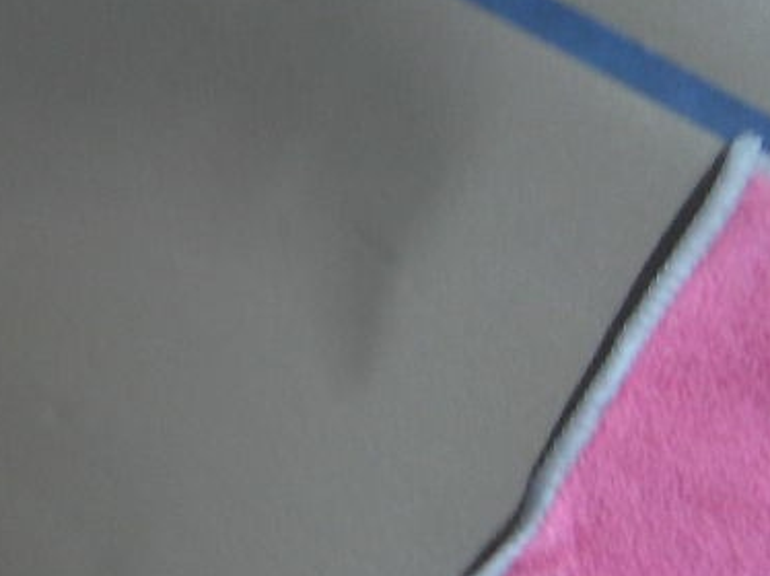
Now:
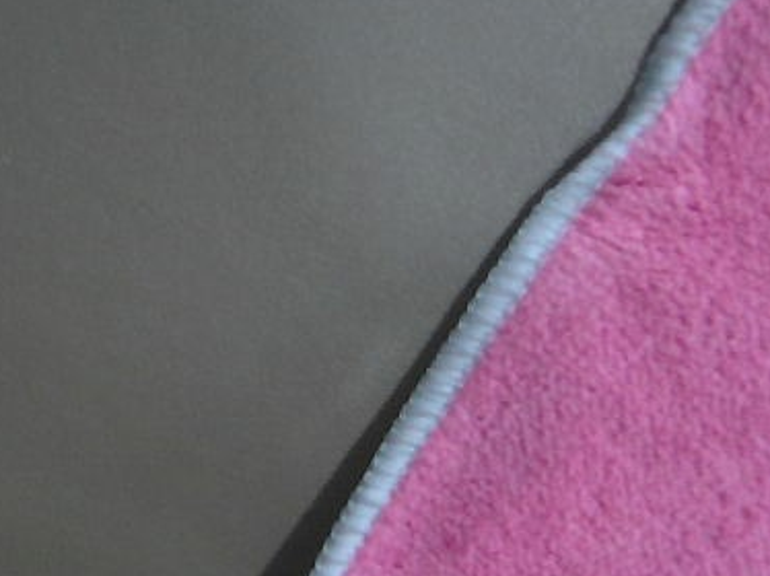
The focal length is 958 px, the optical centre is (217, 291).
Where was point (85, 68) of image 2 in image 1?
[161, 546]
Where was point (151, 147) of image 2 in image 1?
out of view
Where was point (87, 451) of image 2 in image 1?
out of view
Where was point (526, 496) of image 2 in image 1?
out of view
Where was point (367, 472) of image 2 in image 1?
out of view
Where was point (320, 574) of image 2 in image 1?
out of view
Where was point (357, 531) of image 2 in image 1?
out of view
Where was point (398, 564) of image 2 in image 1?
out of view
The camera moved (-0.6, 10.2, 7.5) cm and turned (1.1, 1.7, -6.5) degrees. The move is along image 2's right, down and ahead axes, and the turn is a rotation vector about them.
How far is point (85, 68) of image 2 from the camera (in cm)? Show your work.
Same point in image 1: (161, 546)
Lens distortion: small
Without the rotation = (161, 546) rotated by (-1.1, -1.7, 6.5) degrees = (102, 557)
Parallax in y = 557 - 68 = 489 px
Pixels from centre = 557 - 291 = 266 px
Depth = (focal length · move down - pixels from centre · move ahead) / parallax = (958 · 10.2 - 266 · 7.5) / 489 = (9771.6 - 1995) / 489 = 7776.6 / 489 = 15.9 cm
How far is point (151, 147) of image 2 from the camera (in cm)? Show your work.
Same point in image 1: out of view, so can't triangulate
Depth ≈ 16.0 cm
